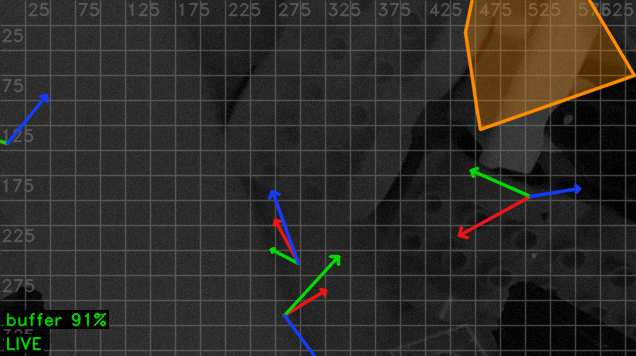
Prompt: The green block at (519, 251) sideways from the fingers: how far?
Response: 7.9 centimetres to the right

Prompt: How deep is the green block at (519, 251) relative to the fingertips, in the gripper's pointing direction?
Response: about 5.2 centimetres

